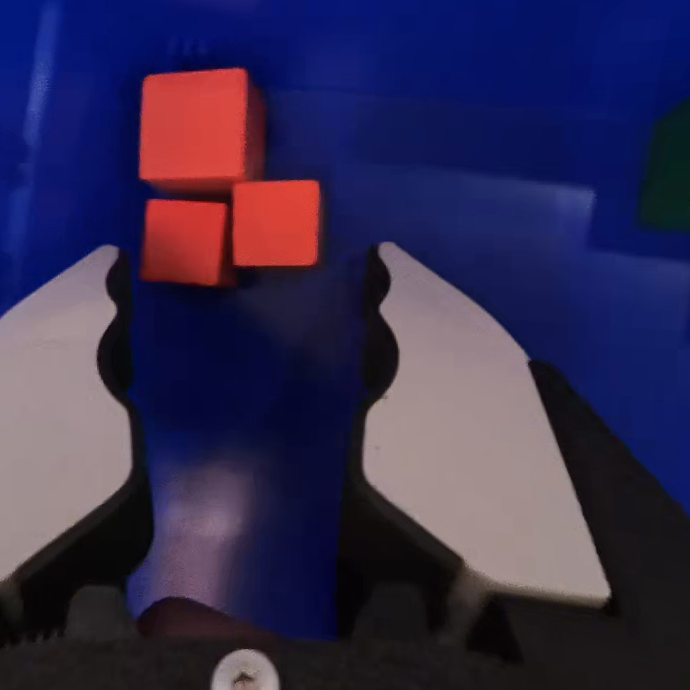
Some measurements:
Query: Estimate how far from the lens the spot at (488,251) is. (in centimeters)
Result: Its depth is about 15.0 centimeters.
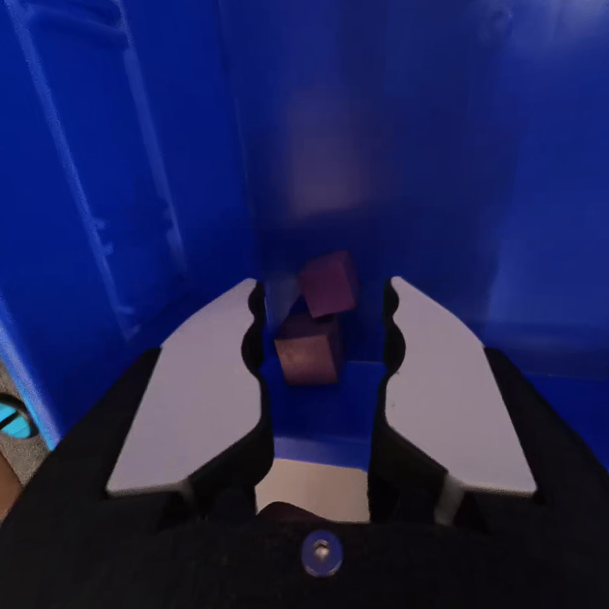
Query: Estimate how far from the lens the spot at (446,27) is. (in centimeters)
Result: Its depth is about 11.2 centimeters.
